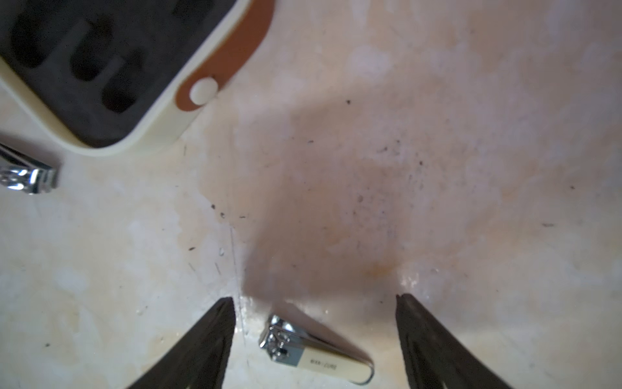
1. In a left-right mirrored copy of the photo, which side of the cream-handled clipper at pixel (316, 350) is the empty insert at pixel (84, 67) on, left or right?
Right
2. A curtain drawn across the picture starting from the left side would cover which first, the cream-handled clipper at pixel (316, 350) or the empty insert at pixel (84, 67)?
The empty insert
